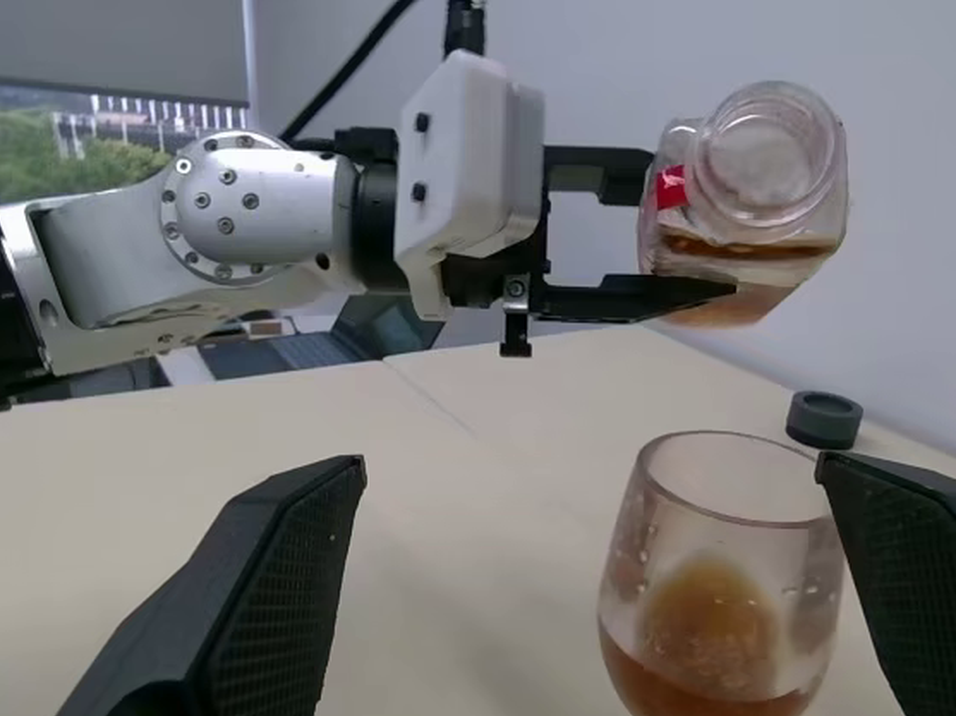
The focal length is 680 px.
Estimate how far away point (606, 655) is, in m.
0.222
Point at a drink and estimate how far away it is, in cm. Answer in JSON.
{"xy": [699, 677], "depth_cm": 19.8}
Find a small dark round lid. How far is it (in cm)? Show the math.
Pixel: (821, 421)
Opposite edges: (790, 411), (856, 430)
Size in pixels = sqrt((856 - 790)^2 + (430 - 411)^2) = 69 px
True size: about 6.0 cm
Depth = focal length * true size / size in pixels = 680 * 6.0 / 69 = 59.1 cm
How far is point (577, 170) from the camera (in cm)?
24.4
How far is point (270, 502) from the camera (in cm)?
7.6
